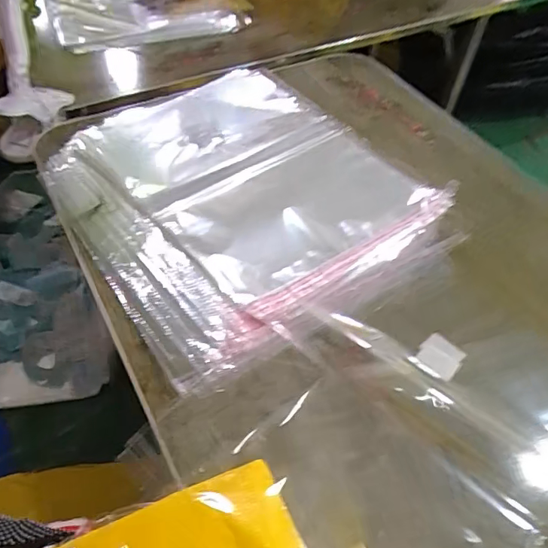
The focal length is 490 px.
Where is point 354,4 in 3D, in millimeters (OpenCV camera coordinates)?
(167, -565, 1155)

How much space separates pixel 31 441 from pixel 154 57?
757 millimetres

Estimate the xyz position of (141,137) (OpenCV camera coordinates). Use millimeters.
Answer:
(-200, -199, 752)

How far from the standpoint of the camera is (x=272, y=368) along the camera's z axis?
0.478 metres

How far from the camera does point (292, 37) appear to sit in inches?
38.52

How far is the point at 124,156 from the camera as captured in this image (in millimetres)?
723

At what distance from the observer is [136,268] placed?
56.2 cm

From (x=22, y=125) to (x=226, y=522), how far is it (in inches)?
28.18

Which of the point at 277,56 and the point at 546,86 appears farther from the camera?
the point at 546,86

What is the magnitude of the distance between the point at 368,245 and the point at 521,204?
21.9 centimetres

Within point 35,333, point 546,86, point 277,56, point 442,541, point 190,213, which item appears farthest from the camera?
point 546,86

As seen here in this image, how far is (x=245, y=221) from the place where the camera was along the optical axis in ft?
2.014

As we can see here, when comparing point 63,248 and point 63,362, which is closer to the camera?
point 63,362

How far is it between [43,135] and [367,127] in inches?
19.47

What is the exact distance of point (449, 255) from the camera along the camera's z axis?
602 mm

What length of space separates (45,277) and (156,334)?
0.709 meters

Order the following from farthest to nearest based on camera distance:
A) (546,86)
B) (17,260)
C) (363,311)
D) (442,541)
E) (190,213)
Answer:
1. (546,86)
2. (17,260)
3. (190,213)
4. (363,311)
5. (442,541)

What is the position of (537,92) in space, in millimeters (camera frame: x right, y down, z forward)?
(818, -548, 1687)

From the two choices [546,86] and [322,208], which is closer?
[322,208]

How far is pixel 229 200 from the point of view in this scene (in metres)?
0.642

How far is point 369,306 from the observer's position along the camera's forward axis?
1.777ft

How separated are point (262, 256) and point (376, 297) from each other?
137mm

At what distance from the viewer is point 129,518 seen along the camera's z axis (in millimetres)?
295
